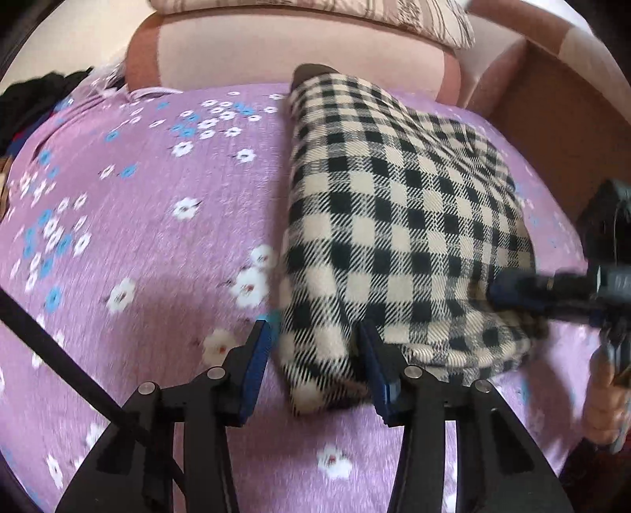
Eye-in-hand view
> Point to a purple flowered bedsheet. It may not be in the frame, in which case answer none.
<137, 236>
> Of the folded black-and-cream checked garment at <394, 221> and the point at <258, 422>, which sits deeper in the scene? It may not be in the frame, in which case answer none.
folded black-and-cream checked garment at <394, 221>
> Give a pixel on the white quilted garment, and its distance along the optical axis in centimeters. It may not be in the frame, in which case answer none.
none
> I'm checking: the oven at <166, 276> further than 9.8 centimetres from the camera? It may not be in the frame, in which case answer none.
none
